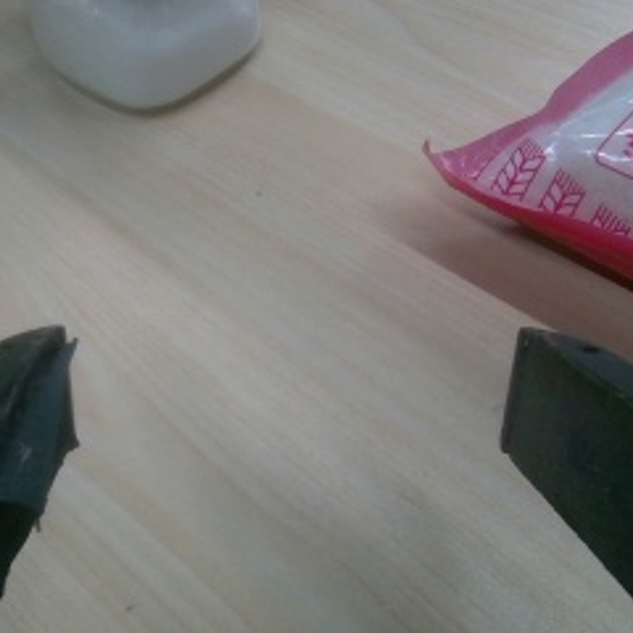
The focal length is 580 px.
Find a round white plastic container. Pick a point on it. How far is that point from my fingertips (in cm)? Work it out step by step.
Where the fingertips would meet: at (279, 350), depth ≈ 11.2 cm
Round white plastic container: at (138, 48), depth ≈ 18.8 cm
Forward = object depth - fingertip depth = 18.8 - 11.2 = 7.6 cm
Right of the fingertips ≈ -4.0 cm
Down from the fingertips ≈ -9.5 cm
Straight-line distance = sqrt(forward^2 + right^2 + down^2) = sqrt(7.6^2 + (-4.0)^2 + (-9.5)^2) = 12.8 cm
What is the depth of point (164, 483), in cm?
13.7
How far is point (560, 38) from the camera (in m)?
0.22
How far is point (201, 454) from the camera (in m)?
0.14
